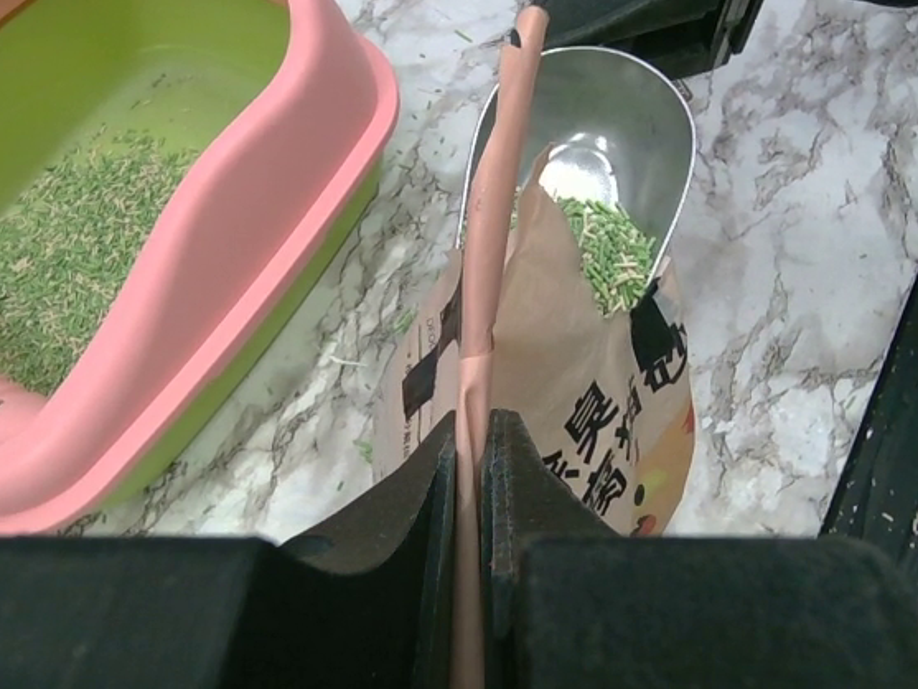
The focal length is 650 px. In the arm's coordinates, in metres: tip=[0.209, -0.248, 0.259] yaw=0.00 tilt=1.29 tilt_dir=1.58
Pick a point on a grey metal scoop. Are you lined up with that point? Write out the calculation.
Grey metal scoop: pixel (615, 122)
Spot straight below the gripper: (479, 425)
Gap right in the picture ~ 0.048 m
Gap up in the picture ~ 0.137 m
Picture right, in the arm's axes = (cos(yaw), sin(yaw)) = (cos(0.00), sin(0.00)) = (1.000, 0.000)
Picture up, in the arm's axes = (-sin(yaw), cos(yaw)) = (0.000, 1.000)
Move = gap right * picture right + gap up * picture up = 0.048 * (1.000, 0.000) + 0.137 * (0.000, 1.000) = (0.048, 0.137) m
Goal = tip + move = (0.209, -0.248) + (0.048, 0.137) = (0.257, -0.111) m
Length of the move = sqrt(0.048**2 + 0.137**2) = 0.145 m
Lined up (within 0.02 m)? 0.145 >= 0.02, so no
